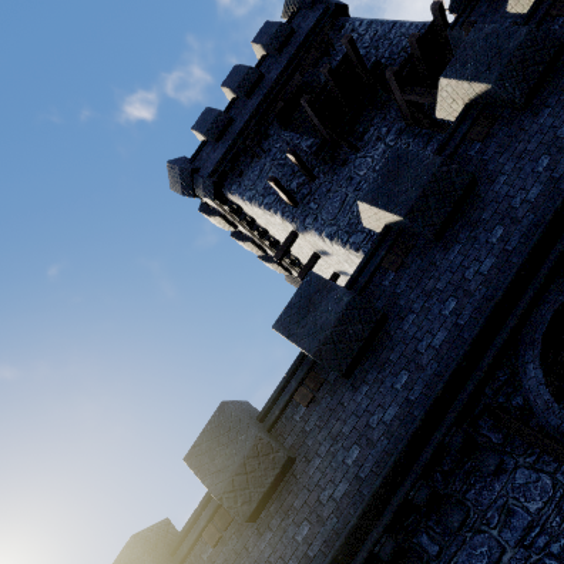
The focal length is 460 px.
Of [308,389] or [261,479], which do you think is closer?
[261,479]

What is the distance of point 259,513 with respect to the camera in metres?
7.73

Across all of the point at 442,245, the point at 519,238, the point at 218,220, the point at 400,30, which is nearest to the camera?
the point at 519,238

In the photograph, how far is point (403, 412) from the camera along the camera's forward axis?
7112mm

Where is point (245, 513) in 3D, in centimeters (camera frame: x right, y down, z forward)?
(-60, 399, 761)

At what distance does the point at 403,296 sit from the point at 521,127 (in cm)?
383

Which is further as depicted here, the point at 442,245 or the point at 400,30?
the point at 400,30

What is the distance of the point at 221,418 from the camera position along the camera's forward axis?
8.53 m

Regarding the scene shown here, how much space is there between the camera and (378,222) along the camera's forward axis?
934 cm

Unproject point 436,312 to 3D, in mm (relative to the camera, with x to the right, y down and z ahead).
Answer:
(2692, 540, 7561)

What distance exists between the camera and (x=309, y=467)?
7628 millimetres

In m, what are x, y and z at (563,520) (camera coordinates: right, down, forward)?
(3.93, 3.33, 5.59)

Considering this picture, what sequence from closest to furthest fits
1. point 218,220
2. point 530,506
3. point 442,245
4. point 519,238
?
point 530,506 → point 519,238 → point 442,245 → point 218,220

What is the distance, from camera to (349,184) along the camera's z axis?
56.4 ft

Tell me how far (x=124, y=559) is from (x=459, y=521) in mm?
6124

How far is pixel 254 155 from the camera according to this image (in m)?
21.1

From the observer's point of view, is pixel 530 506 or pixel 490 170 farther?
pixel 490 170

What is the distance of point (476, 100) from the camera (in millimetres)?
9013

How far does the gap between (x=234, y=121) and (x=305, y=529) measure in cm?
1904

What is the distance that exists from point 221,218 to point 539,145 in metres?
17.6

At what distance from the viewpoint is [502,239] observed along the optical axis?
747 cm

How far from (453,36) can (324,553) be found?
15060mm

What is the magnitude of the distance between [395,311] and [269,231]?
15498 millimetres
